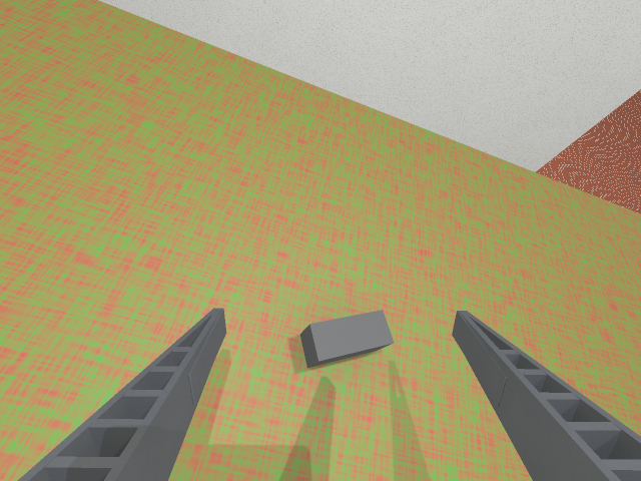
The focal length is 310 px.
Operator: gripper has to go left to reach the spot at pixel (379, 341)?
Robot: no
Operator: Relative to the gripper, how far over to the left or right is the spot at pixel (606, 324) in inches?
Robot: Roughly 10.2 inches to the right for the spot at pixel (606, 324).
Operator: Is the gripper currently to the right of the spot at pixel (144, 157), so that it must move left?
Robot: yes
Operator: How should the TCP move, along its own three axes, to reach the block near (345, 338) in inches?
Robot: 0.3 inches to the right, 1.7 inches down and 1.7 inches forward to reach the block near (345, 338).
